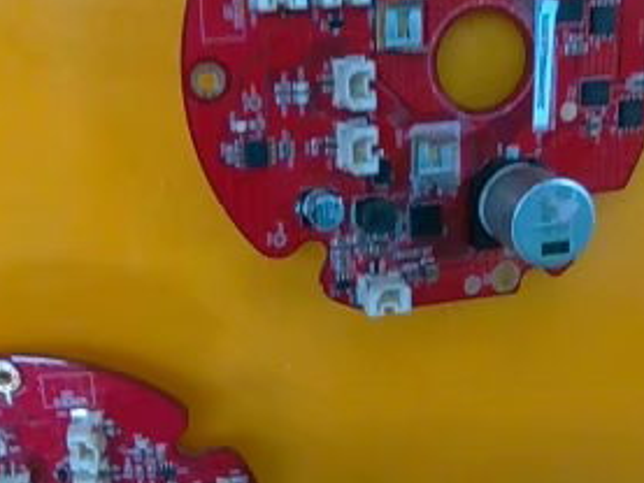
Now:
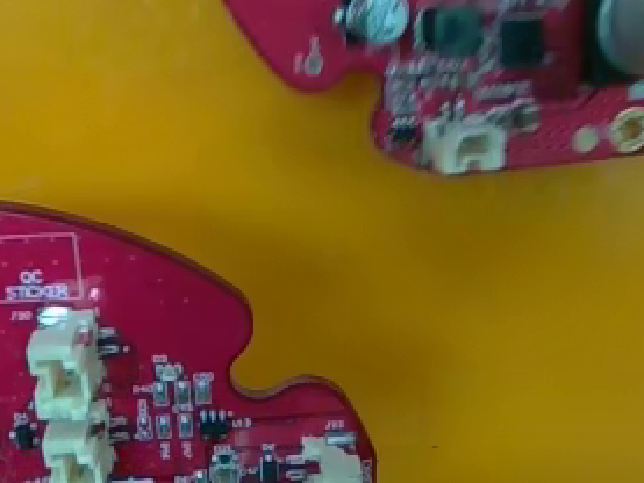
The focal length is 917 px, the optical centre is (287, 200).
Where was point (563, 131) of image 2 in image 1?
[456, 279]
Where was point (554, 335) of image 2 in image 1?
[456, 418]
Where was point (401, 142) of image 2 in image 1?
[341, 290]
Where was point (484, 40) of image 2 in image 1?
[399, 220]
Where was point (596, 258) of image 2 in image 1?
[485, 363]
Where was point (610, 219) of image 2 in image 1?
[494, 335]
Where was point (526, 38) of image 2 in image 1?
[428, 218]
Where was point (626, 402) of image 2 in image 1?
[510, 467]
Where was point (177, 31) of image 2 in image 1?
[183, 205]
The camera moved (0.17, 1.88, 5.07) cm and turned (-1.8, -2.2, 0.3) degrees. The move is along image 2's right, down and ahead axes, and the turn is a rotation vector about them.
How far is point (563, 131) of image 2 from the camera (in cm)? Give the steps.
Match in image 1: (456, 279)
Lens distortion: small
With the camera's turn undone = (456, 279) rotated by (1.8, 2.2, -0.3) degrees = (493, 250)
Disparity in y = 250 − 131 = 119 px
Pixels from centre = 250 − 200 = 50 px
Depth = (focal length × move down − pixels from centre × move ahead) / disparity = (917 × 1.88 − 50 × 5.07) / 119 = (1723.96 − 253.5) / 119 = 1470.46 / 119 = 12.4 cm
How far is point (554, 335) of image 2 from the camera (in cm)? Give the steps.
Match in image 1: (456, 418)
Lens distortion: small
With the camera's turn undone = (456, 418) rotated by (1.8, 2.2, -0.3) degrees = (492, 388)
Disparity in x = 492 − 554 = -62 px
Pixels from centre = 492 − 287 = 205 px
Depth = (focal length × move right − pixels from centre × move ahead) / disparity = (917 × 0.17 − 205 × 5.07) / (-62) = (155.89 − 1039.35) / (-62) = -883.46 / (-62) = 14.2 cm
